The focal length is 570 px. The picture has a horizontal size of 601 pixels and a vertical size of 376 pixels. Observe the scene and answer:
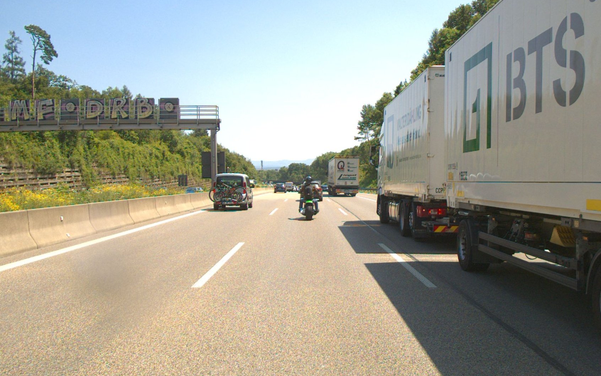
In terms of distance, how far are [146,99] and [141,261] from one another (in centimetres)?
3592

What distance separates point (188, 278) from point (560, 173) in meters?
5.55

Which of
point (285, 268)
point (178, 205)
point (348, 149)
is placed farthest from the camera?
point (348, 149)

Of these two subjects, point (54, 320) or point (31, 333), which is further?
point (54, 320)

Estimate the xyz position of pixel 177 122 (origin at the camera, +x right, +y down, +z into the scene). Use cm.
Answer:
(-939, -477, 4390)

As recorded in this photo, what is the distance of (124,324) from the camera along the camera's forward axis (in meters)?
6.24

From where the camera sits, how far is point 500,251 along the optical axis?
8.27 metres

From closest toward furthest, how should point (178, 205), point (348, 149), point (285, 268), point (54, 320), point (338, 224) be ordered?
point (54, 320) < point (285, 268) < point (338, 224) < point (178, 205) < point (348, 149)

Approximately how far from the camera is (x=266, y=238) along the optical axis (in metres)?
15.2

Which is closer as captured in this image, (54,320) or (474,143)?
(54,320)

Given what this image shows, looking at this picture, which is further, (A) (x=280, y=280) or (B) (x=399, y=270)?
(B) (x=399, y=270)

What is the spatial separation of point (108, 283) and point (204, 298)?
6.59 feet

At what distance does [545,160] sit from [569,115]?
773 mm

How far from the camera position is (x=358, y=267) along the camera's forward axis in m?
10.3

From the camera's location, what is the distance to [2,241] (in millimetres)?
11498

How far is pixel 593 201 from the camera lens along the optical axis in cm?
549

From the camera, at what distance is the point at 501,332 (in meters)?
5.82

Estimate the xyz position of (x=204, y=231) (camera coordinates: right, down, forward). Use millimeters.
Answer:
(-2905, 1240, 17466)

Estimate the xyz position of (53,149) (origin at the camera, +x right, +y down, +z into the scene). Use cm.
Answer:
(-2928, -433, 6903)

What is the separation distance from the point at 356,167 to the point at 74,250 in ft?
156

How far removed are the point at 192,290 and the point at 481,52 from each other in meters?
5.58

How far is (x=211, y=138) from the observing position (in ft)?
145

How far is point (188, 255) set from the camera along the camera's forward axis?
1185cm
